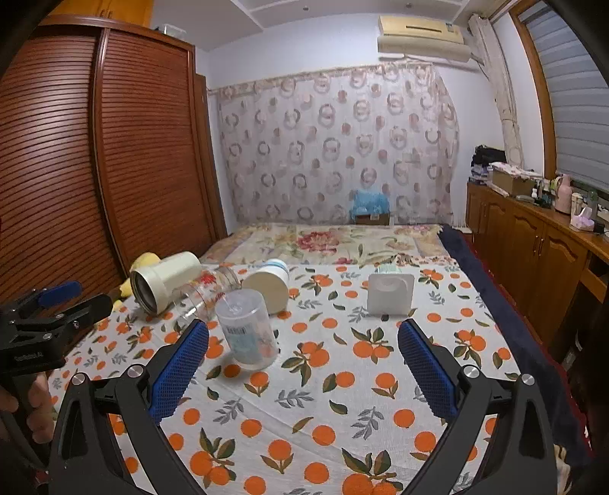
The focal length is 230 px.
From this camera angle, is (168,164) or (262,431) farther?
(168,164)

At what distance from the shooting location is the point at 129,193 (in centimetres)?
80.5

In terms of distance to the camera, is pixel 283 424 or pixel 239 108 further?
pixel 239 108

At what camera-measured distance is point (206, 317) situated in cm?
33.2

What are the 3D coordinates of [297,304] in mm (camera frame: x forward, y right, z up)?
(359, -11, -75)

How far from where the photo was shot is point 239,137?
6.813 feet

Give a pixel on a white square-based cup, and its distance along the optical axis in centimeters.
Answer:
(390,293), 30.0 centimeters

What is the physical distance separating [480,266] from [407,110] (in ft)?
5.06

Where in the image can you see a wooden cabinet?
(533,251)

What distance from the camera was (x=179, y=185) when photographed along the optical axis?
1.14 m

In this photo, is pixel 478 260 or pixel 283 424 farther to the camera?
pixel 478 260

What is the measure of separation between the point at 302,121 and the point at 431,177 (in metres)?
1.28

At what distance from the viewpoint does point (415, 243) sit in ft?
3.86

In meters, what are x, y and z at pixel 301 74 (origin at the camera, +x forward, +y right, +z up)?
(1.700, -0.024, 1.683)

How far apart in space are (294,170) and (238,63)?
1.37 metres

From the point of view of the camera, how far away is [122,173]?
0.75m

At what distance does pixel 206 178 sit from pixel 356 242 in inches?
39.36

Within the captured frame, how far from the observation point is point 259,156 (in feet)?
6.99

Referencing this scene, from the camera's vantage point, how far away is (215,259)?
43.61 inches
